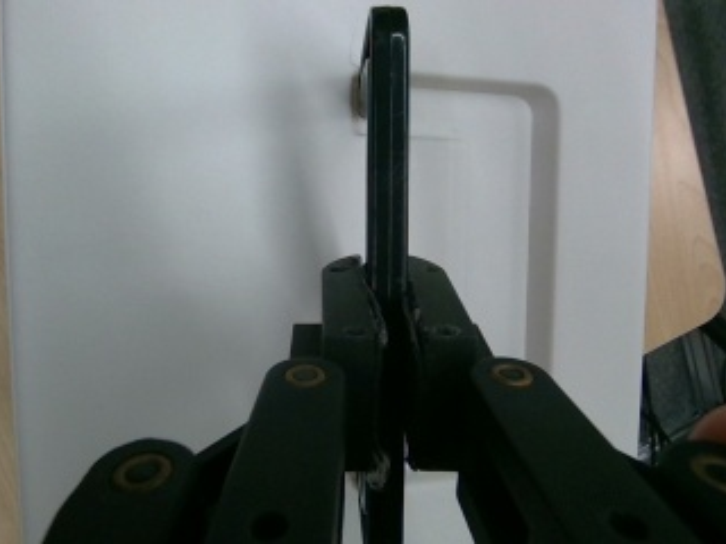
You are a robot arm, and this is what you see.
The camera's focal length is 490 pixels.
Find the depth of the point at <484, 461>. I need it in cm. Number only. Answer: 7.0
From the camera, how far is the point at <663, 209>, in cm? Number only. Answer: 35.1
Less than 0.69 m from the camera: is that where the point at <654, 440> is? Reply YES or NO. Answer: NO
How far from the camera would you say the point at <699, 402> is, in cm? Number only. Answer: 126.6
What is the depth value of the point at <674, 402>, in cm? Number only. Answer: 124.0
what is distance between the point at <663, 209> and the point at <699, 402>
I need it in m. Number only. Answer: 1.172
